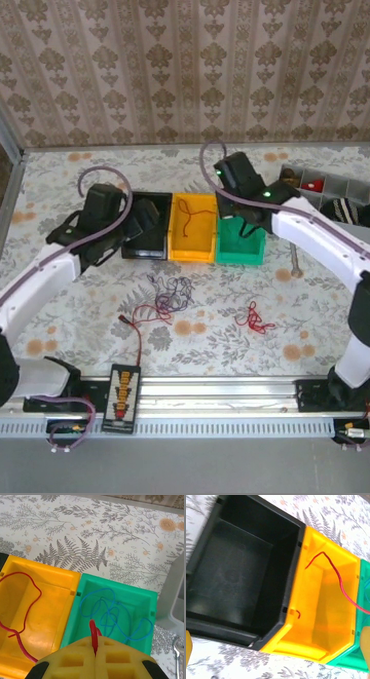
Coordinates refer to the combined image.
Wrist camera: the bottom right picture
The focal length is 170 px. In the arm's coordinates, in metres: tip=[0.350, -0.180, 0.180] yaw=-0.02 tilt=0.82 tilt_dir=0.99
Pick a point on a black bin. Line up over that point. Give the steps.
Black bin: at (240, 570)
Spot straight below the gripper: (223, 624)
Offset right in the picture ≈ 0.031 m
Offset up in the picture ≈ 0.076 m
Picture right, in the arm's axes = (cos(yaw), sin(yaw)) = (cos(-0.02), sin(-0.02)) = (1.000, -0.020)
Picture up, in the arm's axes = (-sin(yaw), cos(yaw)) = (0.020, 1.000)
Move = offset right * picture right + offset up * picture up = 0.031 * (1.000, -0.020) + 0.076 * (0.020, 1.000) = (0.033, 0.075) m
New position = tip + move = (0.350, -0.180) + (0.033, 0.075) = (0.383, -0.105) m
Distance to move = sqrt(0.033^2 + 0.075^2) = 0.082 m
Lined up to begin with (within 0.02 m)? 0.082 >= 0.02, so no
